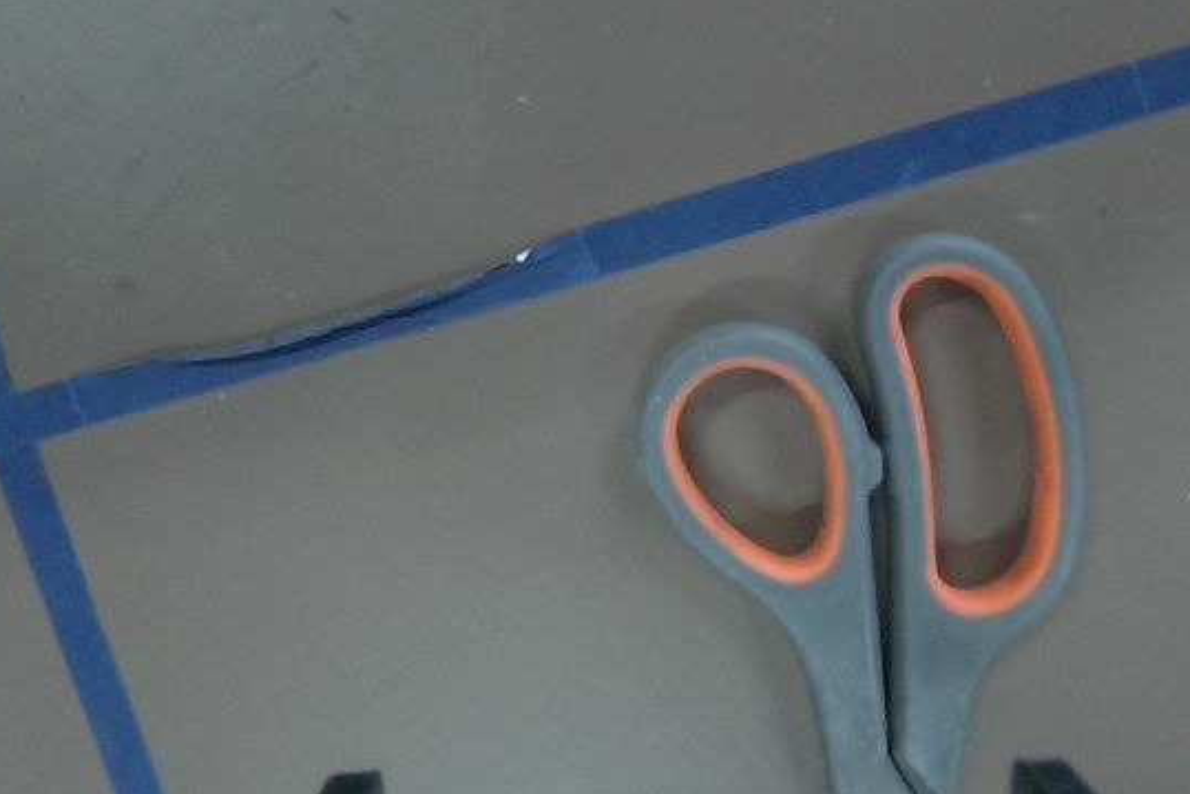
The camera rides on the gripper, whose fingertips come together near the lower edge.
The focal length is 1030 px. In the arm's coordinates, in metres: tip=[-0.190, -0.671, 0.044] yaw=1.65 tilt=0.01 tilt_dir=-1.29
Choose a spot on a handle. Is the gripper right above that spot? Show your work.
Handle: pixel (952, 629)
Where the gripper would land: (680, 689)
Offset right in the picture ≈ 0.051 m
Offset up in the picture ≈ 0.013 m
Picture right, in the arm's axes = (cos(yaw), sin(yaw)) = (cos(1.65), sin(1.65)) = (-0.079, 0.997)
Picture up, in the arm's axes = (-sin(yaw), cos(yaw)) = (-0.997, -0.079)
Move = offset right · picture right + offset up · picture up = 0.051 · (-0.079, 0.997) + 0.013 · (-0.997, -0.079) = (-0.017, 0.050) m
Goal = tip + move = (-0.190, -0.671) + (-0.017, 0.050) = (-0.207, -0.621) m
Distance to move = √((-0.017)² + 0.050²) = 0.053 m
Lined up (within 0.02 m)? 0.053 ≥ 0.02, so no
